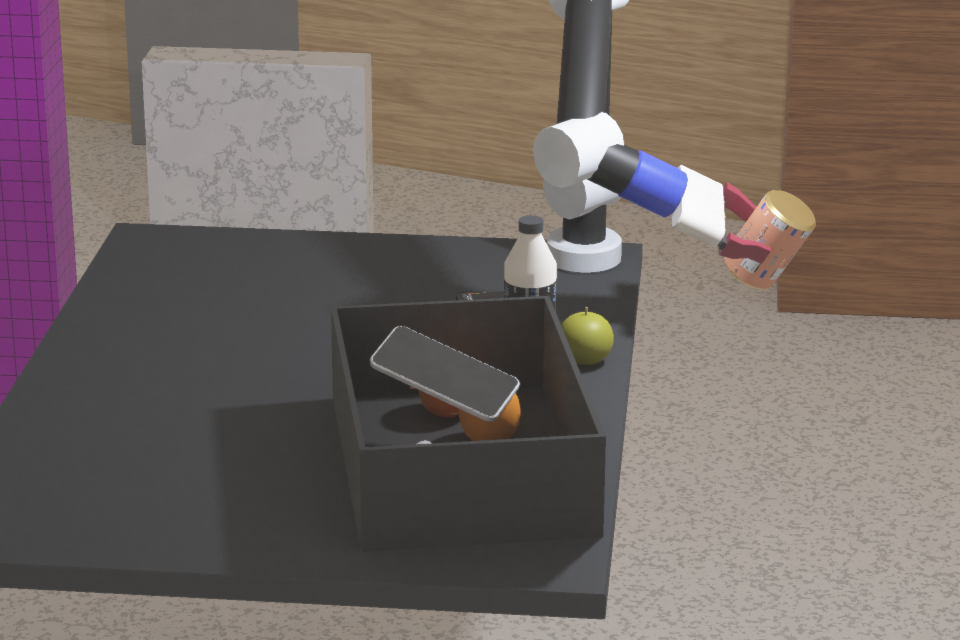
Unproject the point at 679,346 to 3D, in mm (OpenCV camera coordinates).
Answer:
(408, 54, 5122)

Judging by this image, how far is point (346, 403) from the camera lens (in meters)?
2.77

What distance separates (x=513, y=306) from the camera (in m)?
2.97

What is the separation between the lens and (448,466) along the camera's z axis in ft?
8.61

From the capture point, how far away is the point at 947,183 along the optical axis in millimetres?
5130

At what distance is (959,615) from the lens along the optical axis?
4.13m

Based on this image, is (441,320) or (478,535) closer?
(478,535)

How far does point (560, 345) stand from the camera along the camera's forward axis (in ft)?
9.42

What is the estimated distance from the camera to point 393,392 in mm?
2997

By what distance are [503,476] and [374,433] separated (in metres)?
0.31

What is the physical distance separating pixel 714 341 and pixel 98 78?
2.00 meters

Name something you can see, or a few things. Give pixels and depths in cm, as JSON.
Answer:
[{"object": "can", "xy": [776, 232], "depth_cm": 311.7}]

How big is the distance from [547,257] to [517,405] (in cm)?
24.6

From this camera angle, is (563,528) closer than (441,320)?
Yes

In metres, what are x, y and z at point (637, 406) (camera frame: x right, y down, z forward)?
(0.306, 0.168, 4.862)

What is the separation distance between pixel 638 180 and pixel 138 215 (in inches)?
113.09

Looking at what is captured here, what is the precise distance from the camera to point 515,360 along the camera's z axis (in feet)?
9.85

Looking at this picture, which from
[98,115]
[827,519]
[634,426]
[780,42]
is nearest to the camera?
[827,519]
